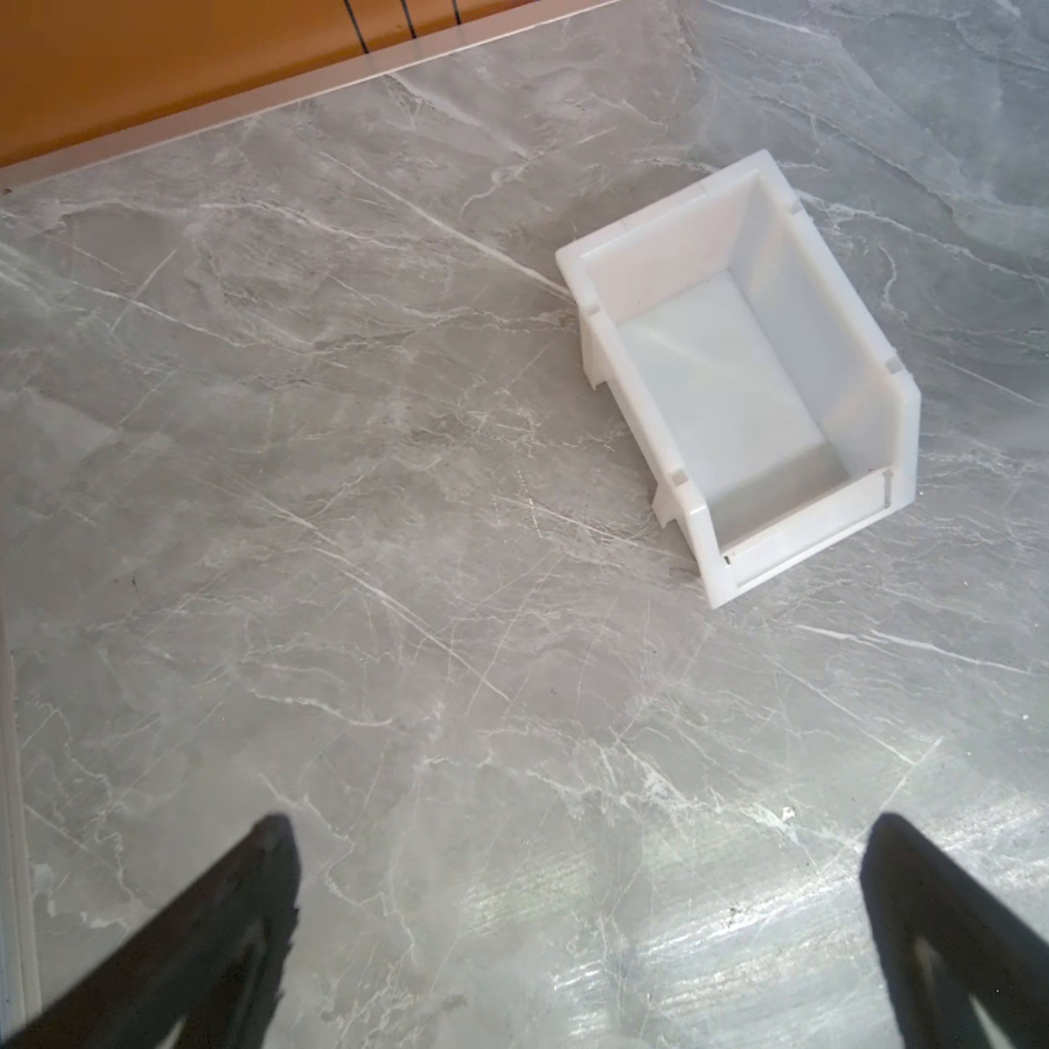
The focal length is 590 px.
Measured across, the small white rectangular bin comes to 124 millimeters.
The longest measurement of the small white rectangular bin is around 185 millimeters.
The small white rectangular bin appears at a camera distance of 359 millimeters.
